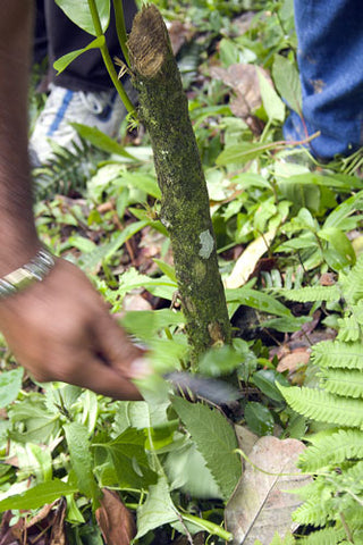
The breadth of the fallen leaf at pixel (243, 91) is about 0.064 meters.
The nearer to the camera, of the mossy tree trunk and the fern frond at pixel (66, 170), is the mossy tree trunk.
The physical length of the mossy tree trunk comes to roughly 0.301 meters.
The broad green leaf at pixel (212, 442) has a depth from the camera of 0.773 meters.
